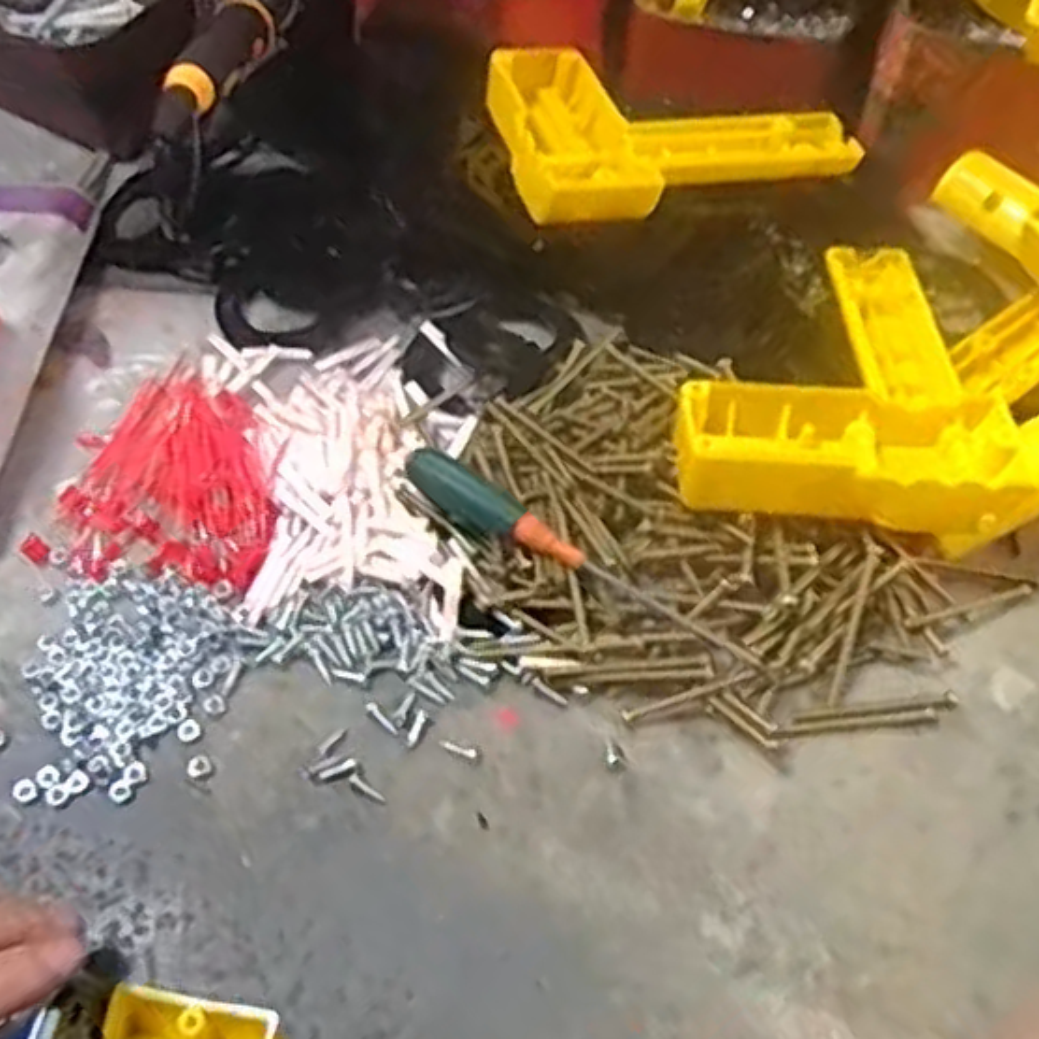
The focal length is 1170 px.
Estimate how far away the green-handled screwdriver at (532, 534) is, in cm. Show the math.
Edge pixels: (414, 449), (757, 670)
True span across the view ≈ 14.5 cm
Span in pixels = √((757 − 414)² + (670 − 449)²) = 408 px
Distance = focal length × true span ÷ span in pixels = 1170 × 14.5 ÷ 408 = 41.6 cm
